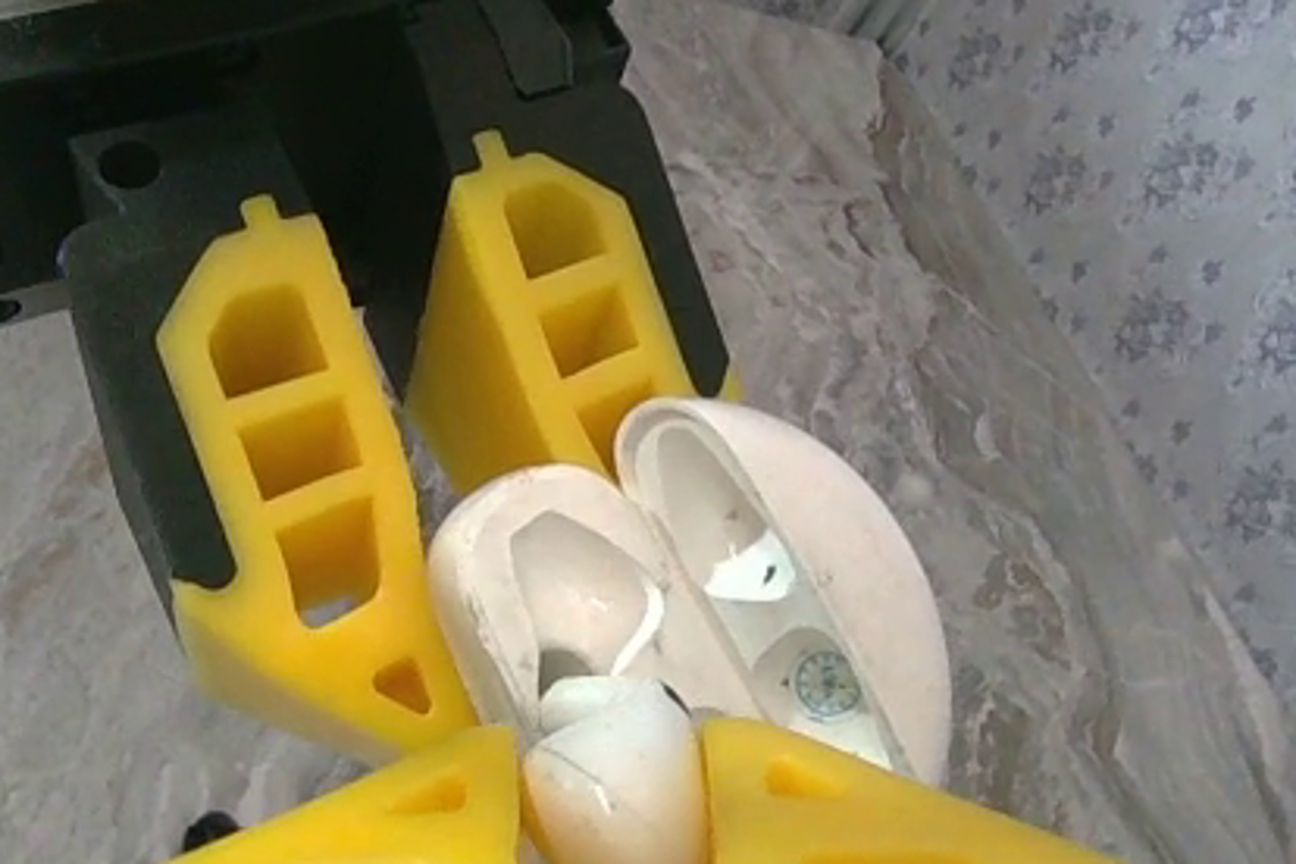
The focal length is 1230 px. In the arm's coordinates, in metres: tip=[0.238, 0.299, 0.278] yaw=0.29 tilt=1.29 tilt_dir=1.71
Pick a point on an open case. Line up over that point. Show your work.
Open case: at (543, 577)
Going straight down, the gripper lands at: (619, 789)
Offset right in the image ~ -0.002 m
Offset up in the image ~ 0.026 m
Image right, in the arm's axes = (cos(yaw), sin(yaw)) = (cos(0.29), sin(0.29)) = (0.958, 0.286)
Image up, in the arm's axes = (-sin(yaw), cos(yaw)) = (-0.286, 0.958)
Move = offset right * image right + offset up * image up = -0.002 * (0.958, 0.286) + 0.026 * (-0.286, 0.958) = (-0.009, 0.024) m
Target = tip + move = (0.238, 0.299) + (-0.009, 0.024) = (0.229, 0.323) m
Distance to move = sqrt((-0.009)**2 + 0.024**2) = 0.026 m
Already lined up (within 0.02 m)? 0.026 >= 0.02, so no
